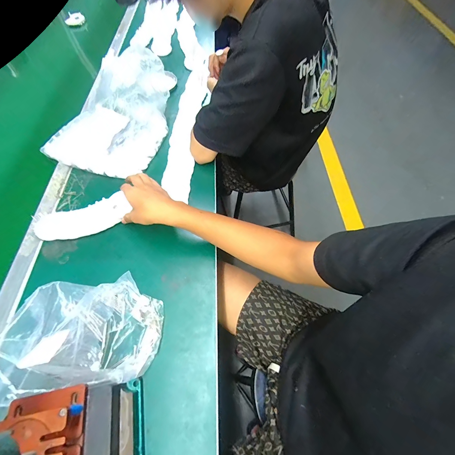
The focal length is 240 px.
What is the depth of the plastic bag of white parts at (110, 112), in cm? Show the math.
Edges: (152, 51), (70, 166)
True size: about 34.8 cm
Size in pixels = sqrt((152 - 70)^2 + (166 - 51)^2) = 141 px
Distance from the camera = focal length * true size / size in pixels = 240 * 34.8 / 141 = 59.2 cm
